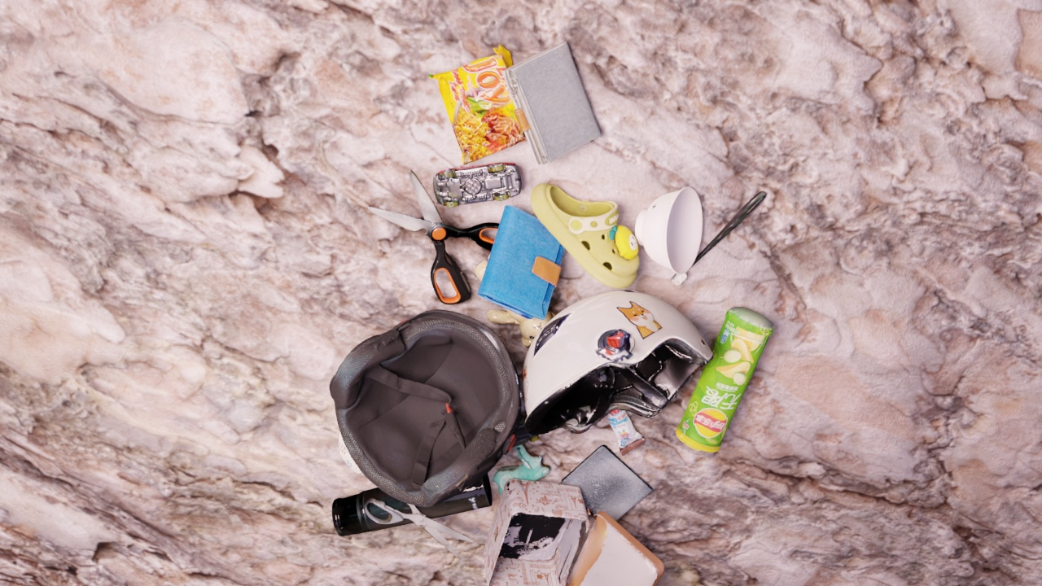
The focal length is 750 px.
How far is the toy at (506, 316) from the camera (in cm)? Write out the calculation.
Edges: (481, 261), (527, 347)
Real size ≈ 13.8 cm
Size in pixels = √((527 - 481)² + (347 - 261)²) = 98 px
Depth = focal length · real size / size in pixels = 750 · 13.8 / 98 = 105.6 cm
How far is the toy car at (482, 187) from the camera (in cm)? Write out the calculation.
Edges: (433, 190), (520, 178)
Real size ≈ 11.9 cm
Size in pixels = √((520 - 433)² + (190 - 178)²) = 88 px
Depth = focal length · real size / size in pixels = 750 · 11.9 / 88 = 101.4 cm
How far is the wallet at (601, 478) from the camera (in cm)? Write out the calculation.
Edges: (583, 460), (630, 509)
Real size ≈ 10.9 cm
Size in pixels = √((630 - 583)² + (509 - 460)²) = 68 px
Depth = focal length · real size / size in pixels = 750 · 10.9 / 68 = 120.2 cm
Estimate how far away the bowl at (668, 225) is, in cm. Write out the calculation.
Edges: (682, 187), (682, 274)
Real size ≈ 11.9 cm
Size in pixels = 274 - 187 = 87 px
Depth = focal length · real size / size in pixels = 750 · 11.9 / 87 = 102.6 cm
